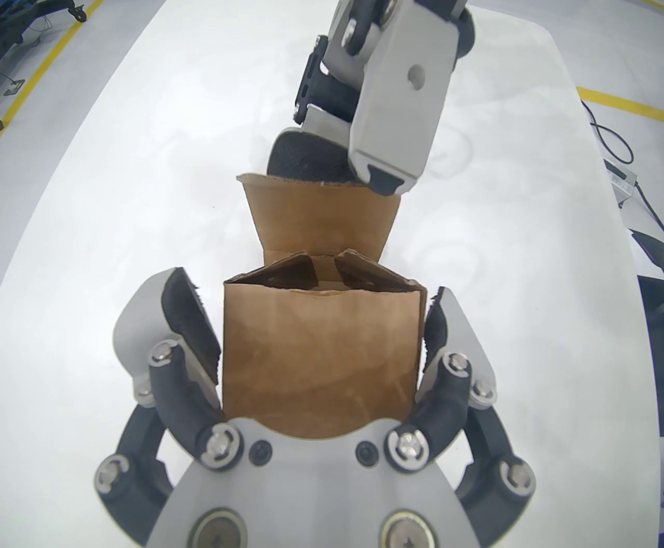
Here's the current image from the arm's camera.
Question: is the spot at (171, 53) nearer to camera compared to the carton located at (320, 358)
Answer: No

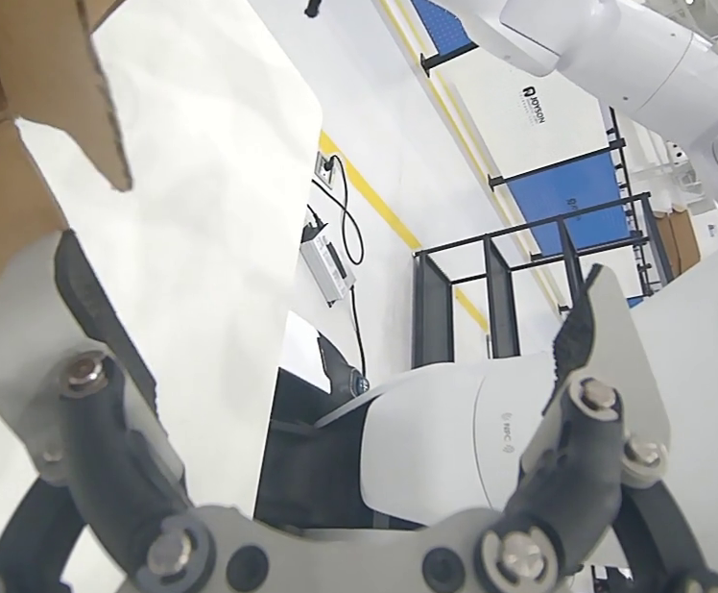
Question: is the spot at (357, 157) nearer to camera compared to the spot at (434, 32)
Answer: Yes

